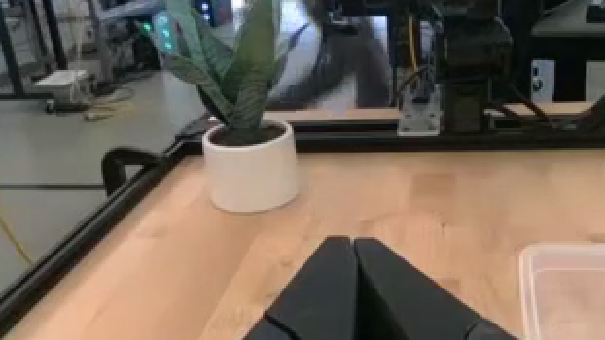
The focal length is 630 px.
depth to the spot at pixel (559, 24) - 105 cm
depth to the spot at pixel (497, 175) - 68 cm
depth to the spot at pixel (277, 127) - 69 cm
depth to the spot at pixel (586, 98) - 106 cm
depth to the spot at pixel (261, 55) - 61 cm
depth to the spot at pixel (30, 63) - 525 cm
